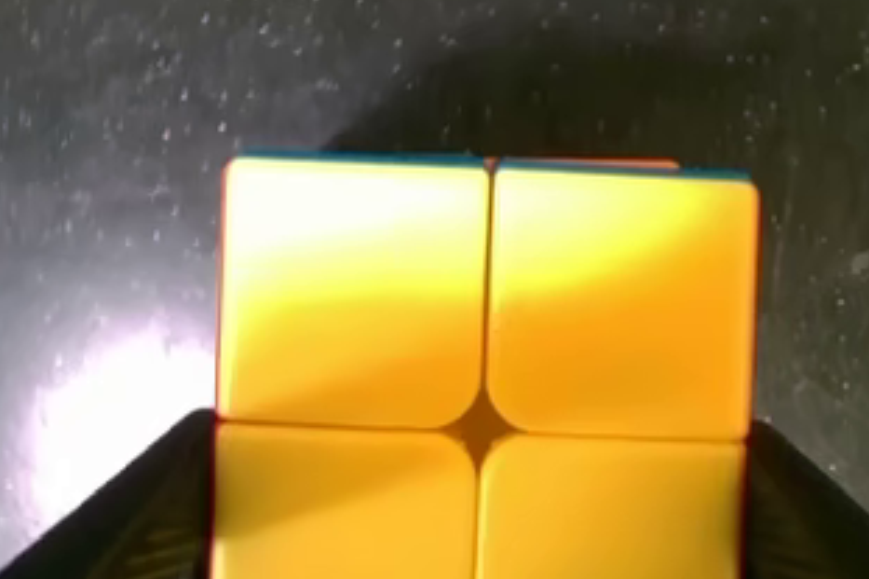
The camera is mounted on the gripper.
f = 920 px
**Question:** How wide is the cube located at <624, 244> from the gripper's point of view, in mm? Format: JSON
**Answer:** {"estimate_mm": 25}

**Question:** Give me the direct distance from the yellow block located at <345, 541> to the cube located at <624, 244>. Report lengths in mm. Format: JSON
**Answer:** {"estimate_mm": 37}

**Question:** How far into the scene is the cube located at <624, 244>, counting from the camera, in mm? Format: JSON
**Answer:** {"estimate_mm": 86}

